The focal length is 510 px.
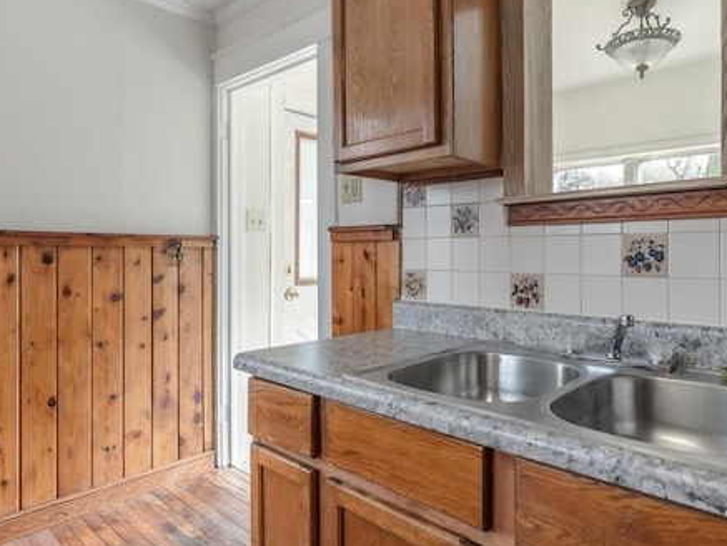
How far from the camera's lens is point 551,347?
1.35 metres

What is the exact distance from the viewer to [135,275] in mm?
2453

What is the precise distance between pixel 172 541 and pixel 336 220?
1.38 meters

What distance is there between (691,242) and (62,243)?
7.52ft

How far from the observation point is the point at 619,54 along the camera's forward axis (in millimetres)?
1359

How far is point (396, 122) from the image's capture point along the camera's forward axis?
1.39 meters

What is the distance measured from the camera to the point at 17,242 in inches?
84.3

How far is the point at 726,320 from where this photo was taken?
108 cm

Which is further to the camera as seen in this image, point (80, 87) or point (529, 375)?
point (80, 87)

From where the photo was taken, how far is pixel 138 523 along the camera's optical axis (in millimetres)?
2228

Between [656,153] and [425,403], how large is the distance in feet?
3.00

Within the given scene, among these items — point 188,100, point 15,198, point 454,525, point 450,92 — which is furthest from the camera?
point 188,100

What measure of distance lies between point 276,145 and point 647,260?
7.10 ft

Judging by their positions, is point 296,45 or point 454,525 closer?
point 454,525

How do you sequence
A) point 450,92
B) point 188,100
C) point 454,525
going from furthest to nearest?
point 188,100 > point 450,92 > point 454,525

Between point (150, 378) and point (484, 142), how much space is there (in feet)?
6.35

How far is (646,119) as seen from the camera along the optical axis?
1.30 metres

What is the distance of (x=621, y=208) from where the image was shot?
122 cm

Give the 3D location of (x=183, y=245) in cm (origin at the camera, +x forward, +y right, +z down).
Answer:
(260, -86, -14)

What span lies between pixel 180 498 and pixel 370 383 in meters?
1.79

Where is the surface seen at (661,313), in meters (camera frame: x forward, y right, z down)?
(1.18, 0.73, 0.10)

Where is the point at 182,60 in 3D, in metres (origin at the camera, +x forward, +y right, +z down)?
(2.61, -0.89, -1.06)
